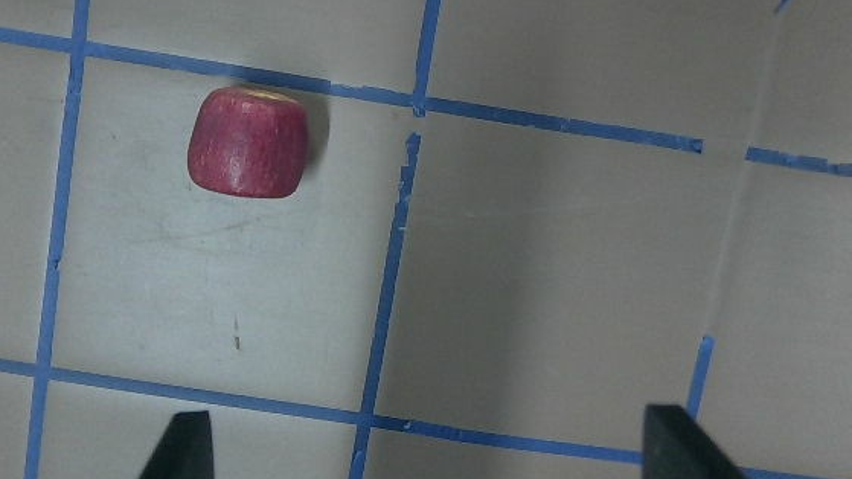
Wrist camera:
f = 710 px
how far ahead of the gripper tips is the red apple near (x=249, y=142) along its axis 0.277 m
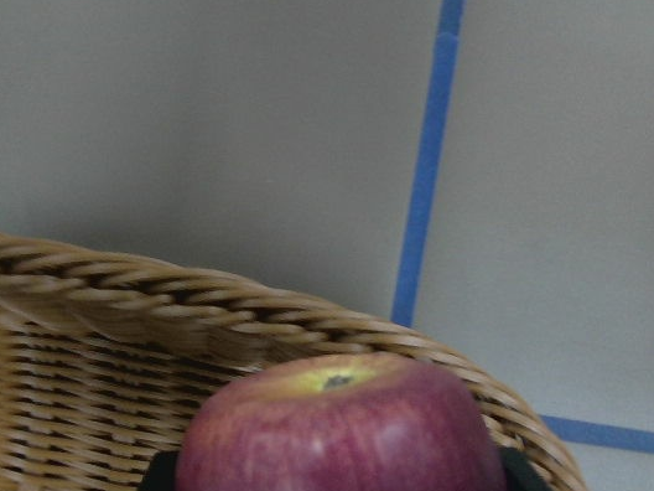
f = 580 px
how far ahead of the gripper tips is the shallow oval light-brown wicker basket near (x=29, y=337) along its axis 0.061 m
